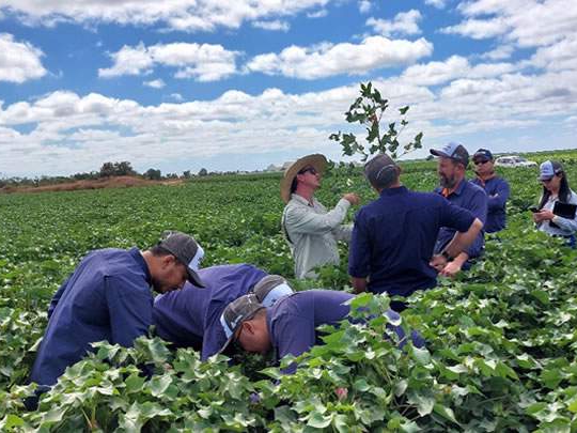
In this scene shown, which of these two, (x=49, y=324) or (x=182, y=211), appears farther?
(x=182, y=211)

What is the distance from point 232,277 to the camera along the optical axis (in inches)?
150

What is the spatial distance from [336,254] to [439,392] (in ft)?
9.87

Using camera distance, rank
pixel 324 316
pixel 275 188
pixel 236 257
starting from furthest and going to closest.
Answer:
pixel 275 188 > pixel 236 257 > pixel 324 316

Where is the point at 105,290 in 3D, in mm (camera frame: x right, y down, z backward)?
(-930, 375, -3155)

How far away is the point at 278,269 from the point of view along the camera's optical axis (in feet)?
20.3

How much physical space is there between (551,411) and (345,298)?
1.12 m

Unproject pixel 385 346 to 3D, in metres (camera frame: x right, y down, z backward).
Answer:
(0.39, 0.53, -2.47)

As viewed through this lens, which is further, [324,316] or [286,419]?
[324,316]

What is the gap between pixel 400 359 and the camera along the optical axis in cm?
250

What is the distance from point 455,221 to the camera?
14.1 feet

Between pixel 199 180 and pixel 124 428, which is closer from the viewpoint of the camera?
pixel 124 428

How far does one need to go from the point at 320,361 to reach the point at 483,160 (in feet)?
14.4

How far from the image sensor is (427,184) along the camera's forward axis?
23.1 meters

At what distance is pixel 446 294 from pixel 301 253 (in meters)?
1.59

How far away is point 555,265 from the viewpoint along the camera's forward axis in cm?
555

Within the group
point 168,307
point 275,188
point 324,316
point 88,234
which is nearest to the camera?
point 324,316

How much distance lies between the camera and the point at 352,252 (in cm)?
425

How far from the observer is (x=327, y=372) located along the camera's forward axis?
2.31 m

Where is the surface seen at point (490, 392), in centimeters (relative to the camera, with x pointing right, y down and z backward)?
(92, 80, -275)

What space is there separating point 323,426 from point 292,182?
11.2ft

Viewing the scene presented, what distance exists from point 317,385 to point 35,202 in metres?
42.4

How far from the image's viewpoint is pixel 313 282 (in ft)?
15.4
